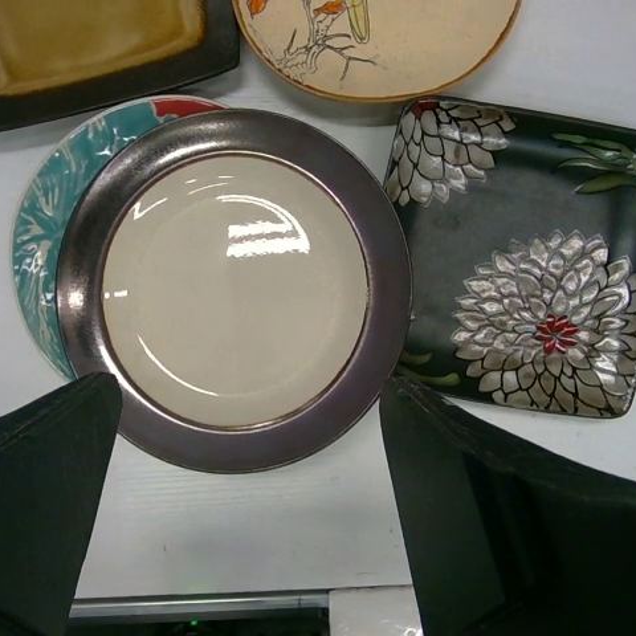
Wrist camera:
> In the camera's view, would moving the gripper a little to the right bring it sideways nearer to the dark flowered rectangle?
Yes
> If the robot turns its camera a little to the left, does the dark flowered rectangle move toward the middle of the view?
No
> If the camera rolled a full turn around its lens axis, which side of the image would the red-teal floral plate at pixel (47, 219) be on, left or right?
Left
